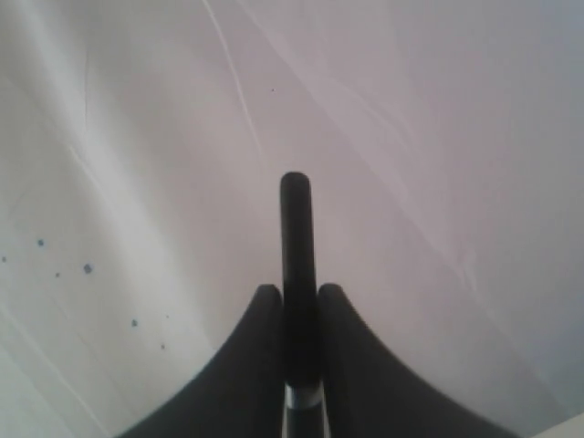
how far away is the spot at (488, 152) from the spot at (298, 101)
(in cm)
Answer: Around 17.1 cm
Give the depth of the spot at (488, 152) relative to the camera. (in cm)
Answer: Around 38.7 cm
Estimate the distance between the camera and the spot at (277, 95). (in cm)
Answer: Around 41.7 cm
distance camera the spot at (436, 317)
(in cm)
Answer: Around 43.1 cm
